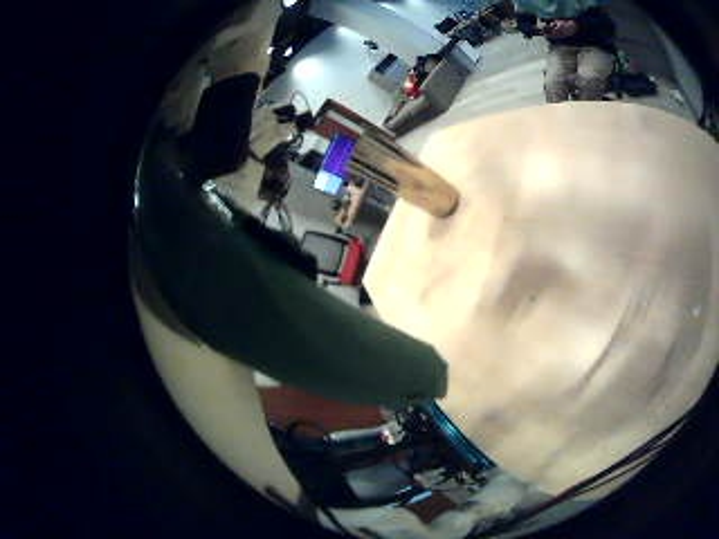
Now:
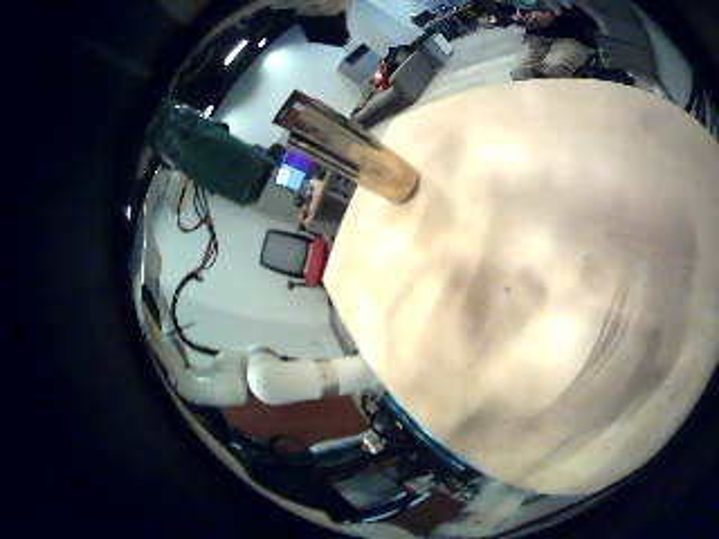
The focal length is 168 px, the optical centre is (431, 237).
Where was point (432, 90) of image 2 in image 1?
[462, 99]
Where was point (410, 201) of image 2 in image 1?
[449, 216]
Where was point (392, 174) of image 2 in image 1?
[432, 190]
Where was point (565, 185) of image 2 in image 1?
[588, 207]
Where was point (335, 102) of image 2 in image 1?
[369, 111]
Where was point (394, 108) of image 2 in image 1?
[425, 116]
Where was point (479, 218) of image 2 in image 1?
[512, 235]
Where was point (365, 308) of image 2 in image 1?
[403, 309]
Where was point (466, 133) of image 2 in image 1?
[500, 153]
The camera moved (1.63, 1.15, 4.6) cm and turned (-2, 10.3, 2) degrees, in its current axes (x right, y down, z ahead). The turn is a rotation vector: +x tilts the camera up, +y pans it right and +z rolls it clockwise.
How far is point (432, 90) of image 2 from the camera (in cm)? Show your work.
Same point in image 1: (462, 99)
Lens distortion: too large to triangulate
Depth ≈ 194.4 cm
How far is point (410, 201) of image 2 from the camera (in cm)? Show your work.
Same point in image 1: (449, 216)
Lens distortion: small
With the camera's turn undone = (449, 216) rotated by (2, -10.3, -2) degrees = (418, 210)
Disparity in y = 210 - 201 = 9 px, too small to triangulate
Depth ≈ 38.3 cm
